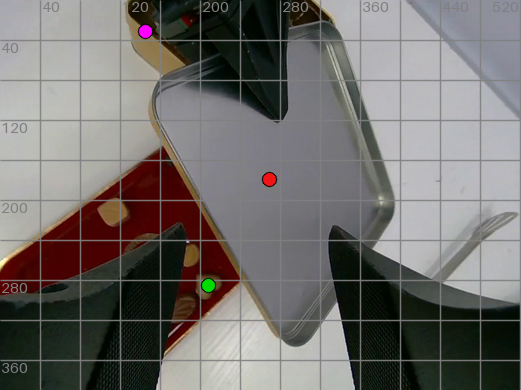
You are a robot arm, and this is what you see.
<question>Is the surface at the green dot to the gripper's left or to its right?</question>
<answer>For the surface at the green dot, it's left.</answer>
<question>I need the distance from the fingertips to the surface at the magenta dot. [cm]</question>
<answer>About 28.0 centimeters straight-line.</answer>
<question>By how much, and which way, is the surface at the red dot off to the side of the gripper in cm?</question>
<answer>Maybe 0.7 centimeters right.</answer>
